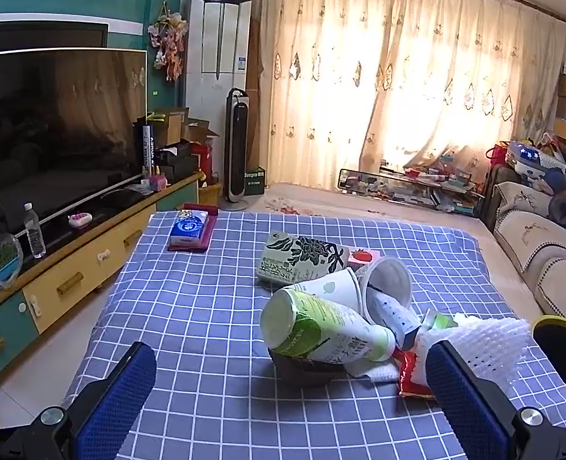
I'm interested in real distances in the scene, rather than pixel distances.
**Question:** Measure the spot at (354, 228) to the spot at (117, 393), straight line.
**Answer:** 60 centimetres

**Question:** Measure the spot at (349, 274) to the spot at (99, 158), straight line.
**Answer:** 180 centimetres

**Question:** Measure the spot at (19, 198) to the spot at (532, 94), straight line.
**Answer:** 382 centimetres

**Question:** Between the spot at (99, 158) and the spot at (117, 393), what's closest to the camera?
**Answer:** the spot at (117, 393)

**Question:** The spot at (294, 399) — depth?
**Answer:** 30 centimetres

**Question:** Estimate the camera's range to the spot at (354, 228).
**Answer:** 64 centimetres

